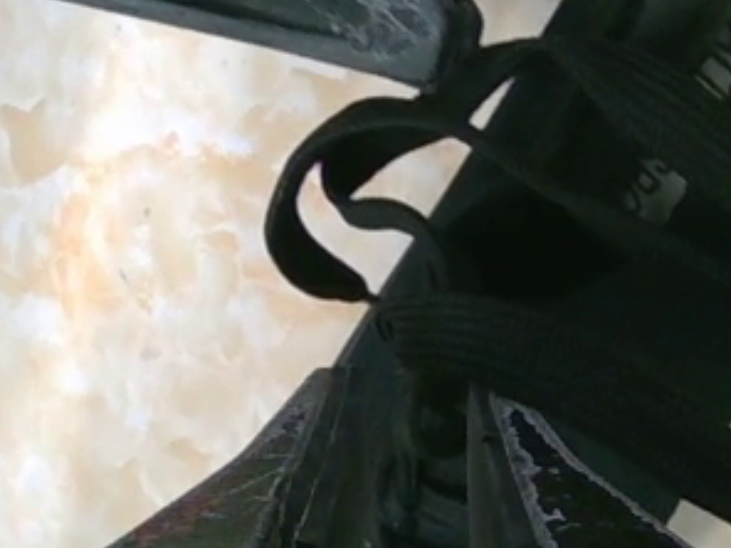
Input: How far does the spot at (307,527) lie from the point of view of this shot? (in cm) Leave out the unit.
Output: 10.1
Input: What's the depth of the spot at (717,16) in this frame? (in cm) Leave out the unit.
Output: 14.4
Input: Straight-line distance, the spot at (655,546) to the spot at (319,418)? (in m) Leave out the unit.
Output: 0.045
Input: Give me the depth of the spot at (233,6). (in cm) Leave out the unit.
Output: 16.9
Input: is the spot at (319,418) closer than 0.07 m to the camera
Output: Nope
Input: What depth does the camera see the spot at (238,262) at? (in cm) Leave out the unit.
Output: 30.9
